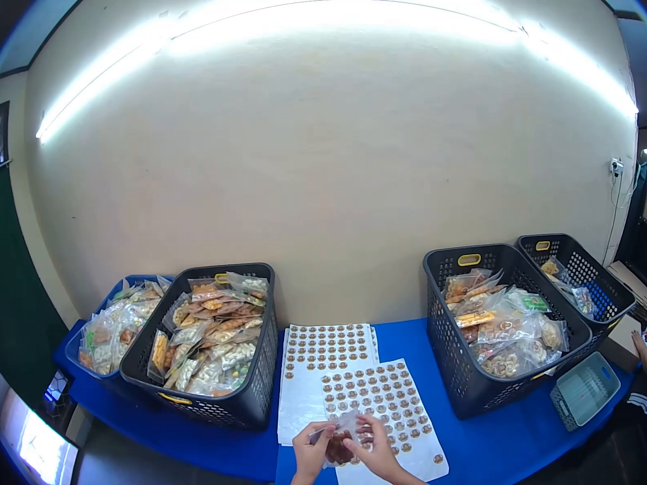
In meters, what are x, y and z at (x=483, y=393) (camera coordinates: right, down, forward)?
(0.405, 0.389, 0.447)

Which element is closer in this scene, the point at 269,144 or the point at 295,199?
the point at 269,144

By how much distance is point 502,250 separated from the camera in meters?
0.80

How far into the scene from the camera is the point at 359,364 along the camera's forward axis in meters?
0.82

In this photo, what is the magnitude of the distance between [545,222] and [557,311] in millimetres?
442

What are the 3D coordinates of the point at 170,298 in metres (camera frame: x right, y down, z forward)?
(-0.588, 0.210, 0.800)

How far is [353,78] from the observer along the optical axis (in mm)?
615

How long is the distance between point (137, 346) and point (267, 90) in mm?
922

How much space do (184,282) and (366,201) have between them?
752 millimetres

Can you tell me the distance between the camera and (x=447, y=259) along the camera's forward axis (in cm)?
83.8

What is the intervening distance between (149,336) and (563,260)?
1.80 meters

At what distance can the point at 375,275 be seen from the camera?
0.89 metres

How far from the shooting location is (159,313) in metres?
0.72

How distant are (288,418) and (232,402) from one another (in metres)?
0.29

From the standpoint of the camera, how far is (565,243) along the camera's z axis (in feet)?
2.55

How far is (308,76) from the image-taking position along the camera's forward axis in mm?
628

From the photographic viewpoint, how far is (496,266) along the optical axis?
2.734 ft

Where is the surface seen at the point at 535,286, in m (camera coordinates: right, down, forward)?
(0.766, 0.159, 0.643)

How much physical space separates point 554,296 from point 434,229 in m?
0.51
